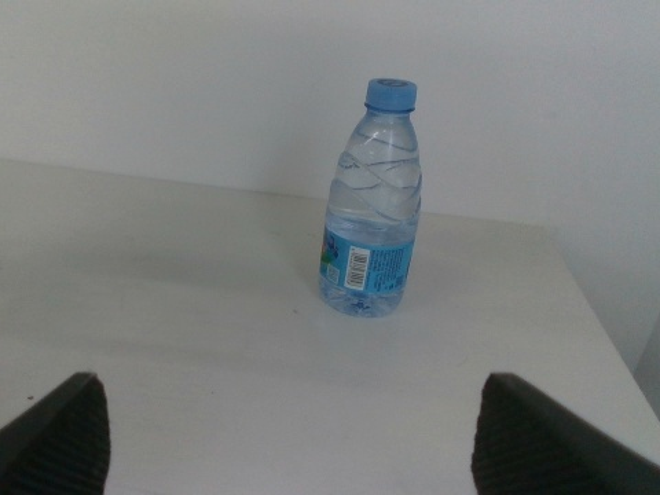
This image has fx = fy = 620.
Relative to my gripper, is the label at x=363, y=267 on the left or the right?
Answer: right
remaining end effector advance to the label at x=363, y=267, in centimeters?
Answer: ~31 centimeters
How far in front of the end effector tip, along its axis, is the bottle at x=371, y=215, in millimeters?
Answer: ~306 millimeters
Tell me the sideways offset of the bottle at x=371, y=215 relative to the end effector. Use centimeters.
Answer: right: 7 centimeters
